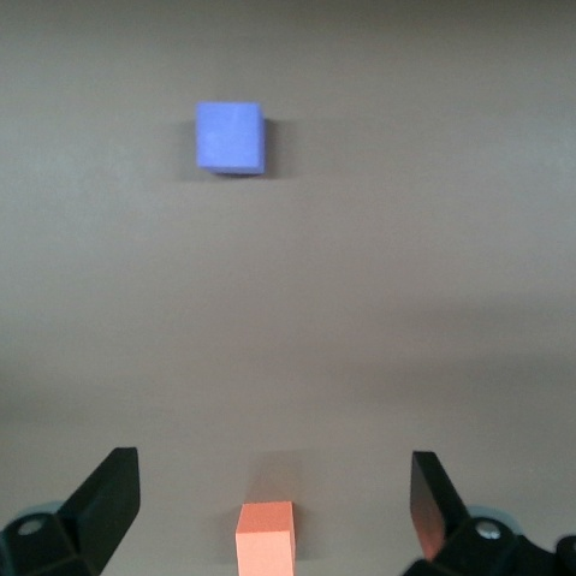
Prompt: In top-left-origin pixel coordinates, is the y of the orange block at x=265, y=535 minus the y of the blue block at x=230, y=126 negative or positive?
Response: Positive

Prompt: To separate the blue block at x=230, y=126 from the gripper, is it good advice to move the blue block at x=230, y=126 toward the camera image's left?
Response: Yes

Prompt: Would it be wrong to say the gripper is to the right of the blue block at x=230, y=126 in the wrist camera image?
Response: No

